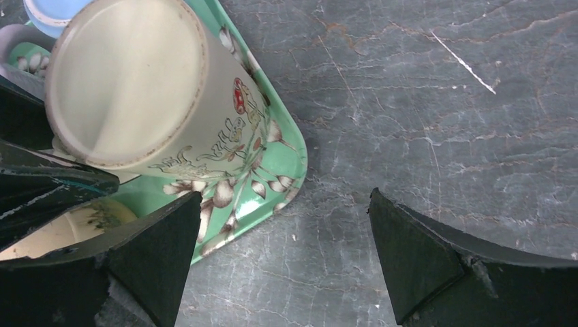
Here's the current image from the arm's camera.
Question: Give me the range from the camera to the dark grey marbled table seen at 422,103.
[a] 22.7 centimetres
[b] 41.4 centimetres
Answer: a

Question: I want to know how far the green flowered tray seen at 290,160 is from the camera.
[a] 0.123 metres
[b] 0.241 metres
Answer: b

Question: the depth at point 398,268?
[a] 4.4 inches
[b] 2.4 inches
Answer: a

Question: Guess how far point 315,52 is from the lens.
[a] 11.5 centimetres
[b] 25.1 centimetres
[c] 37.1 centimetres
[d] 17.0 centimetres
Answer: b

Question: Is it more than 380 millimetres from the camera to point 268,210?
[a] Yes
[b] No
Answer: b

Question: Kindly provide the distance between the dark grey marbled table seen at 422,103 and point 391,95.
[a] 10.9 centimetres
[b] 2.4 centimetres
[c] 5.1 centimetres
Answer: b

